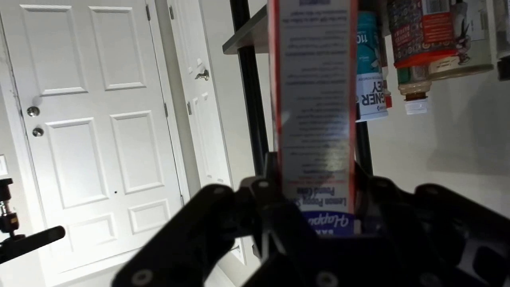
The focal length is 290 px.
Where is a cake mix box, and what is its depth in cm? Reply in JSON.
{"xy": [316, 99], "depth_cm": 13.4}
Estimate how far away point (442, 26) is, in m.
0.319
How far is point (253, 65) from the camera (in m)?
0.481
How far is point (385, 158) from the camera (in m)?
0.727
